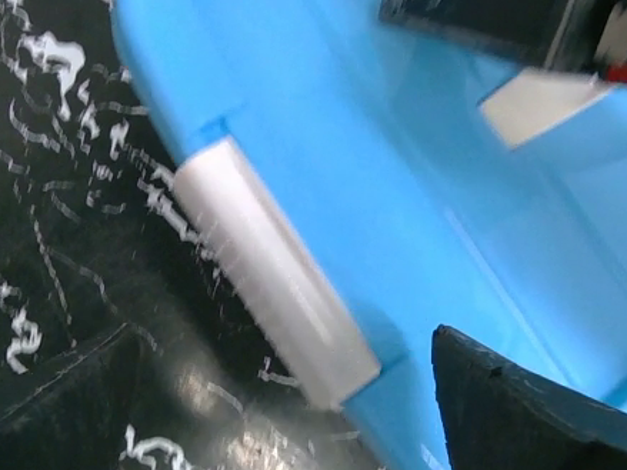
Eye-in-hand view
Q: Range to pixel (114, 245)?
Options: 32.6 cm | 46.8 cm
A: 32.6 cm
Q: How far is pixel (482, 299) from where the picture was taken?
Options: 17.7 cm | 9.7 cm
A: 17.7 cm
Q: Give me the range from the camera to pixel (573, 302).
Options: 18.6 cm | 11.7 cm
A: 18.6 cm
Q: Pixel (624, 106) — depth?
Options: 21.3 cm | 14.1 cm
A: 21.3 cm
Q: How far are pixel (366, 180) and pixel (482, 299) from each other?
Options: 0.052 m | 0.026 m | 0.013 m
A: 0.052 m
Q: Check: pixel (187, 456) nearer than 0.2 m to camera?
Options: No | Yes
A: No
